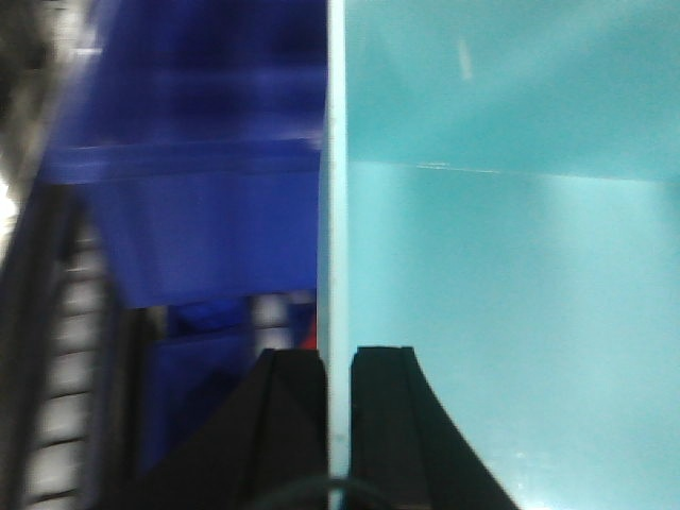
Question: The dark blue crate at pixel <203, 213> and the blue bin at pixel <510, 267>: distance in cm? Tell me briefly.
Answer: ~22.4cm

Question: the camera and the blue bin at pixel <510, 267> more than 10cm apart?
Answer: Yes.

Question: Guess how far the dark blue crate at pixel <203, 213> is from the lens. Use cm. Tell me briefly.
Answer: 37.6cm from the camera.

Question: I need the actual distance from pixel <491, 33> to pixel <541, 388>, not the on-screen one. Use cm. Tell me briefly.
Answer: The distance is about 15.0cm.

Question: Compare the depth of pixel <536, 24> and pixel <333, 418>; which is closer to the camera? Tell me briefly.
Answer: That's pixel <333, 418>.

